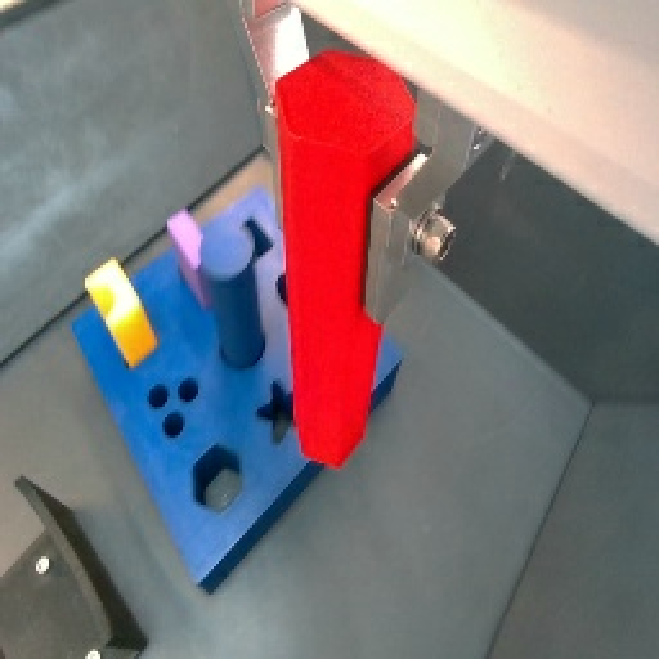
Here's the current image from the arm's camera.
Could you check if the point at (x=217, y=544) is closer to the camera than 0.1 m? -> no
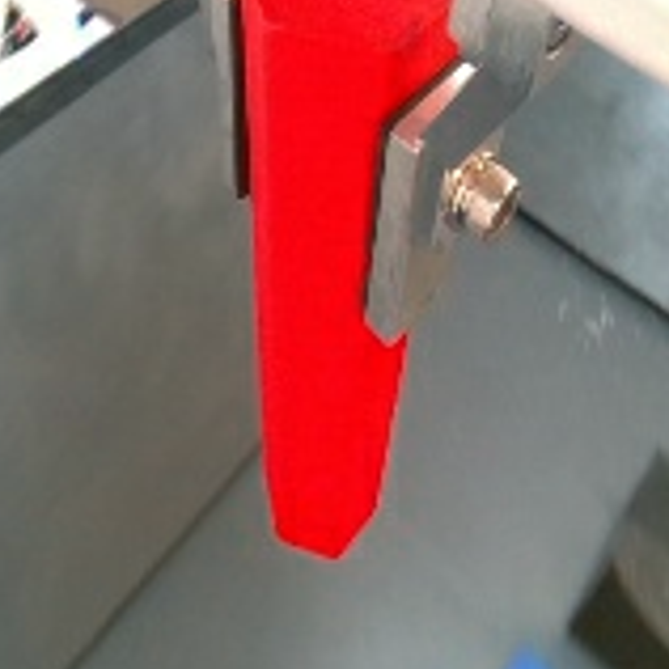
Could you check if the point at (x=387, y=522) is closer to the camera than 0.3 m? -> no
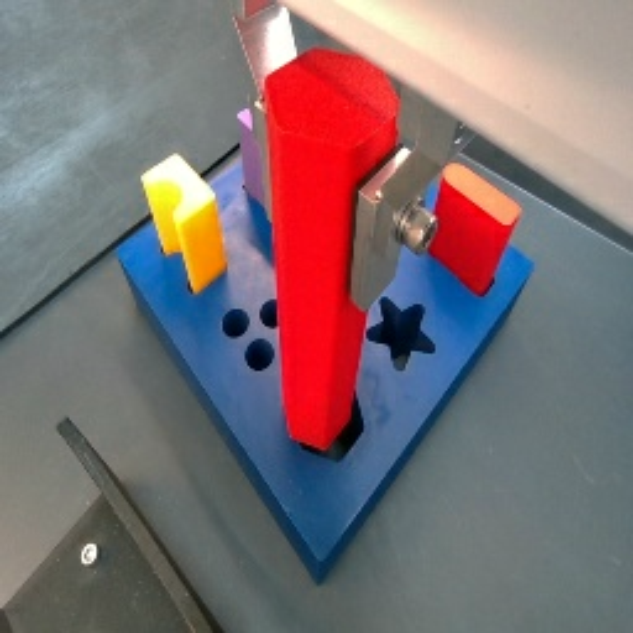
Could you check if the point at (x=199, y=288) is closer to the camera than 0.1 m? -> no
